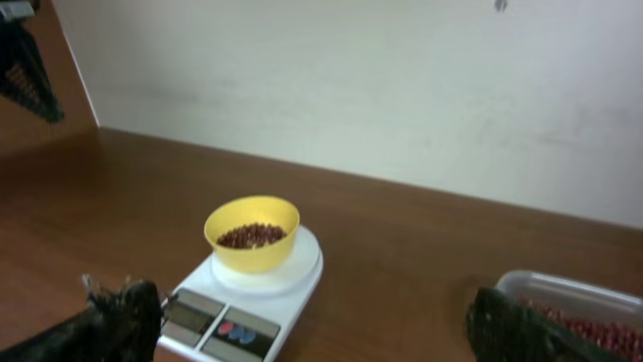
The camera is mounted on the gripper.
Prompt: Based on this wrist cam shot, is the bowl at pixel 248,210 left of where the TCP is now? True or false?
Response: true

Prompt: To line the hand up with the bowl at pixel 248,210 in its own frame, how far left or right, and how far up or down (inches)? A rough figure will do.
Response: left 4 inches / down 6 inches

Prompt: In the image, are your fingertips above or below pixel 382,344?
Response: above

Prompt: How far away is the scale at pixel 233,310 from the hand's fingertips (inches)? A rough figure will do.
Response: 12 inches

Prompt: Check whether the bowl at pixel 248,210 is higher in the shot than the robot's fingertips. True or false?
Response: true

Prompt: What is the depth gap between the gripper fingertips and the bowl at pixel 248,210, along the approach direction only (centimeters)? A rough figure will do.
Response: 33 centimeters

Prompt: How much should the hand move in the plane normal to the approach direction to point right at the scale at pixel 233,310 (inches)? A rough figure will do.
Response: left 4 inches / down 9 inches

